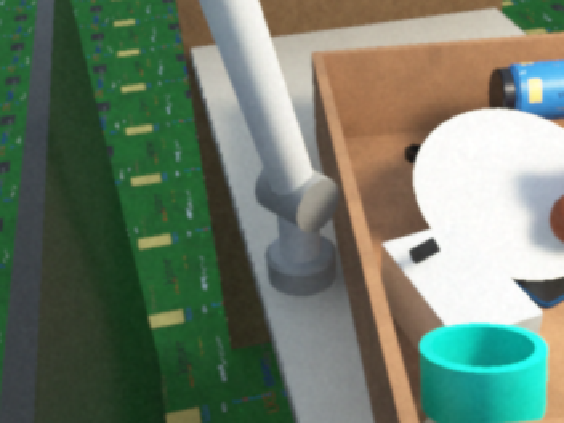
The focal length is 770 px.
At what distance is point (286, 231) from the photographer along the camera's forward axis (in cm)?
74.3

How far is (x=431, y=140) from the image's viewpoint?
2.739ft

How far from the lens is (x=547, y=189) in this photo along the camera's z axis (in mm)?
827

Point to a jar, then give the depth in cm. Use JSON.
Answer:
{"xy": [542, 88], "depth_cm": 85.6}

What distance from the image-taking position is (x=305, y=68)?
1.201 m

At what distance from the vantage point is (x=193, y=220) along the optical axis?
82.37 inches

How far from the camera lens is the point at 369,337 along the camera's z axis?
24.17 inches

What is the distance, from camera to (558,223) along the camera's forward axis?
75.5 centimetres

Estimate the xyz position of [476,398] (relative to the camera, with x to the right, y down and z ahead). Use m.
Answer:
(0.134, 0.129, 0.518)

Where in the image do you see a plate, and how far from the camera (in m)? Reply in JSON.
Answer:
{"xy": [505, 189], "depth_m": 0.823}

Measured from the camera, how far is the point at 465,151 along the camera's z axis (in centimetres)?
84.4
